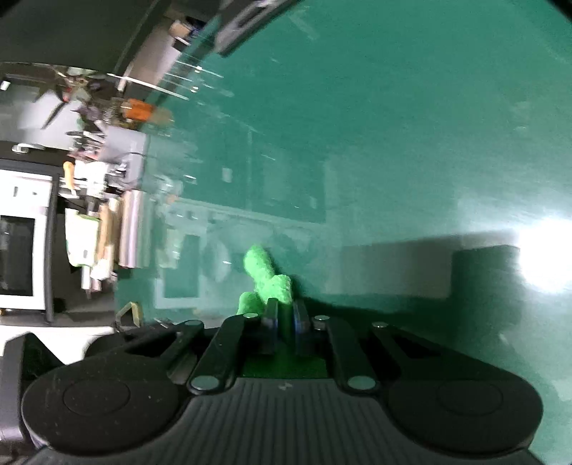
A straight line from the spot at 481,308 to the cloth at 266,279 would be 12.6 cm long.
The spot at 388,96 sits 13.4 cm from the camera.
The distance separating the spot at 185,180 and the spot at 258,229 is roughly 15.5 cm.
Seen from the camera, the cloth at 266,279 lies at a depth of 16.9 cm.
The spot at 258,229 appears at a camera distance of 20.3 cm.
Of the spot at 202,164 and the spot at 457,153, the one with the larger depth is the spot at 202,164.
The depth of the spot at 185,180 is 30.1 cm.
The spot at 457,153 lies at a distance from the spot at 202,164 of about 24.7 cm.
